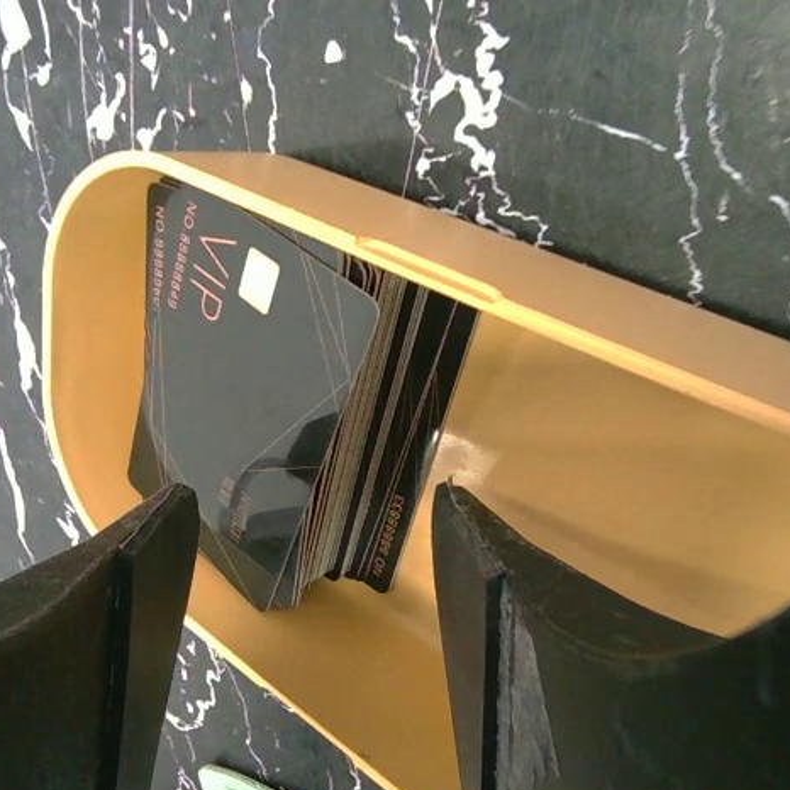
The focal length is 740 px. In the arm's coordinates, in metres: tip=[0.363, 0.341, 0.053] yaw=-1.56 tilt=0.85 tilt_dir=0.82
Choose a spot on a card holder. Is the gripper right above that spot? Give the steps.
Card holder: at (729, 473)
Spot straight below the gripper: (331, 490)
Error right in the image ≈ 0.070 m
Error up in the image ≈ 0.013 m
Image right, in the arm's axes = (cos(yaw), sin(yaw)) = (cos(-1.56), sin(-1.56)) = (0.011, -1.000)
Image up, in the arm's axes = (-sin(yaw), cos(yaw)) = (1.000, 0.011)
Move = error right · image right + error up · image up = 0.070 · (0.011, -1.000) + 0.013 · (1.000, 0.011) = (0.014, -0.070) m
Goal = tip + move = (0.363, 0.341) + (0.014, -0.070) = (0.377, 0.271) m
Distance to move = √(0.014² + (-0.070)²) = 0.071 m
Lined up (within 0.02 m)? 0.071 ≥ 0.02, so no
